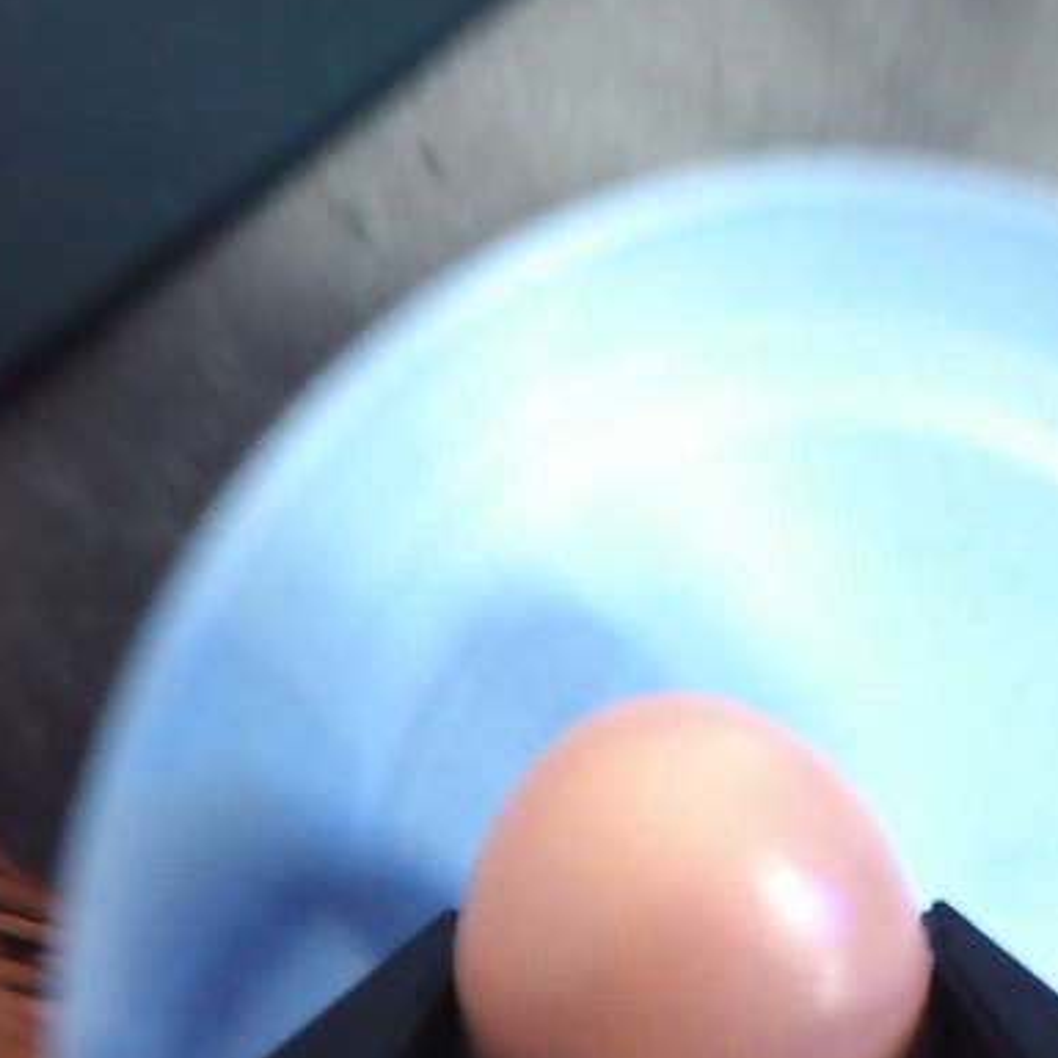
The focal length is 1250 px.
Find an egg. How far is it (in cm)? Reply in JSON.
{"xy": [695, 962], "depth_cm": 9.2}
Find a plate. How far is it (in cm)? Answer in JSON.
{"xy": [745, 431], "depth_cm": 18.9}
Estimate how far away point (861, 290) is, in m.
0.183
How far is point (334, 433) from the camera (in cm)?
15.3
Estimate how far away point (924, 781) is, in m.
0.199
